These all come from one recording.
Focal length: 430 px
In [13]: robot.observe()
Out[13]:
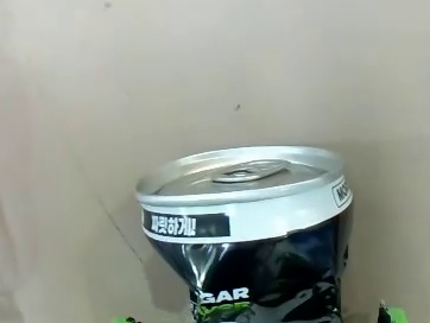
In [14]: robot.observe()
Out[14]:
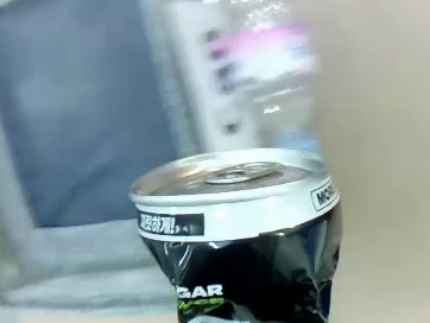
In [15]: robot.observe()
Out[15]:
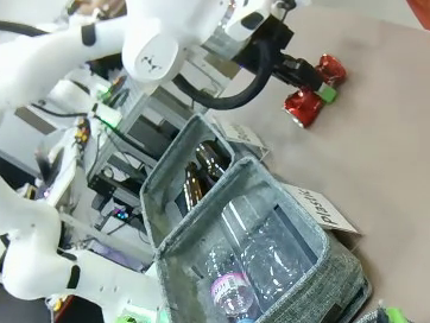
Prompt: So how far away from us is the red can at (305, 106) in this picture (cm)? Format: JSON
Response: {"estimate_cm": 69.9}

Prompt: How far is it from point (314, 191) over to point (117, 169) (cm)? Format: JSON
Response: {"estimate_cm": 210.1}

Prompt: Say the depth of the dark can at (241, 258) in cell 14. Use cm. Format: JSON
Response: {"estimate_cm": 10.6}

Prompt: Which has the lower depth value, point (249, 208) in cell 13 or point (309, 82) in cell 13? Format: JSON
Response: {"estimate": "point (249, 208) in cell 13"}

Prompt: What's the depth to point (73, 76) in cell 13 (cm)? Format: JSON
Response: {"estimate_cm": 13.9}

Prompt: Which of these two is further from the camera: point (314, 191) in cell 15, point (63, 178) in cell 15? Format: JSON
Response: {"estimate": "point (63, 178) in cell 15"}

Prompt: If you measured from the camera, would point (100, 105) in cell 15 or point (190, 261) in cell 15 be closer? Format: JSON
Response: {"estimate": "point (190, 261) in cell 15"}

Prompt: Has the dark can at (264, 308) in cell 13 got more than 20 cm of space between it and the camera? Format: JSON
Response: {"estimate": false}

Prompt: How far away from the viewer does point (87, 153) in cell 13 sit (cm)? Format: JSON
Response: {"estimate_cm": 14.5}

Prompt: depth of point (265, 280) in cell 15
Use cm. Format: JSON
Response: {"estimate_cm": 58.4}

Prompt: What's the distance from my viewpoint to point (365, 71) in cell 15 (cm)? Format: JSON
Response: {"estimate_cm": 67.1}

